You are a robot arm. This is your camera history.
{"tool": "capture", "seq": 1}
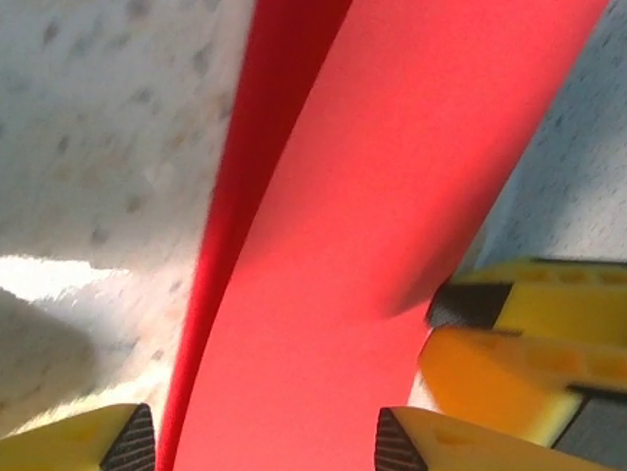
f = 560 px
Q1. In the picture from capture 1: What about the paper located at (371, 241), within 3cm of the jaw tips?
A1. no

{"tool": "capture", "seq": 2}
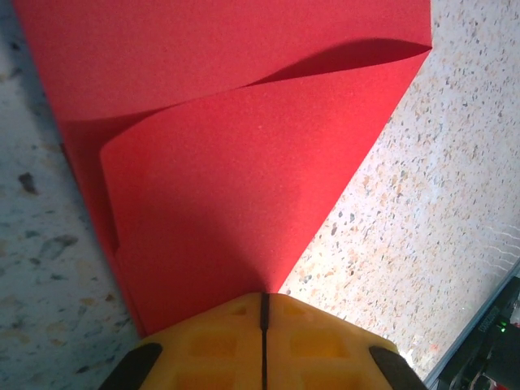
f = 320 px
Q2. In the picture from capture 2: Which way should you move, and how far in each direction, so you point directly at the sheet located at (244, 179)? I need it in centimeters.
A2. left by 0.5cm, up by 4.3cm

